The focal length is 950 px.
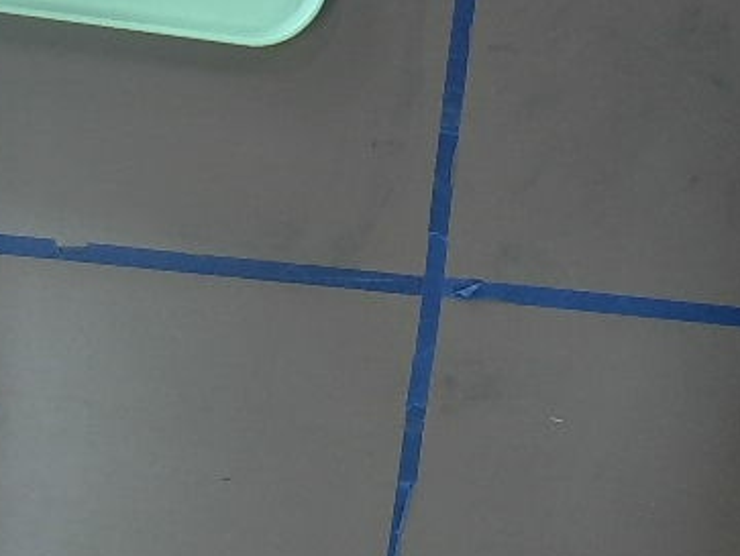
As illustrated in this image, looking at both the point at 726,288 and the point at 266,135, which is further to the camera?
the point at 726,288

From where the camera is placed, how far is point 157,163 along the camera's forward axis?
46.0 centimetres

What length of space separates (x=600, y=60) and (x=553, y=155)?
0.051m

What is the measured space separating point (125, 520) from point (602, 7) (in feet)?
1.141

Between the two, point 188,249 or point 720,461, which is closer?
point 188,249

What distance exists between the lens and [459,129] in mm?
477

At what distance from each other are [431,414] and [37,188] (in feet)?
0.744

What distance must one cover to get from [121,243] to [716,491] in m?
0.330

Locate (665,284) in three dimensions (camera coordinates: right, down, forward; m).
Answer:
(0.147, 0.004, 0.494)

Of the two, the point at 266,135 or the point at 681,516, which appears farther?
the point at 681,516

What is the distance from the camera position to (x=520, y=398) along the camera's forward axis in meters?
0.489

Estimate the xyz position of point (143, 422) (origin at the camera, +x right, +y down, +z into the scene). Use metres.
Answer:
(-0.114, 0.073, 0.467)

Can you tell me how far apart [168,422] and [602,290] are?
22.8cm

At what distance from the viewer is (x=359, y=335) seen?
477 millimetres

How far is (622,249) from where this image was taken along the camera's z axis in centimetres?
49.0

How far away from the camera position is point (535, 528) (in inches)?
19.48

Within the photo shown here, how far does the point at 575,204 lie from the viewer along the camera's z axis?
1.595 ft

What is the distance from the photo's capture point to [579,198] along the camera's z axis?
48.6 centimetres

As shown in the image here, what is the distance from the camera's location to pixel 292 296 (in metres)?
0.472

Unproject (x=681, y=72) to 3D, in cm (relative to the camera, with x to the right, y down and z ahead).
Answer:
(15.1, -10.0, 48.8)

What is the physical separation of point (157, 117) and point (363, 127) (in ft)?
0.331
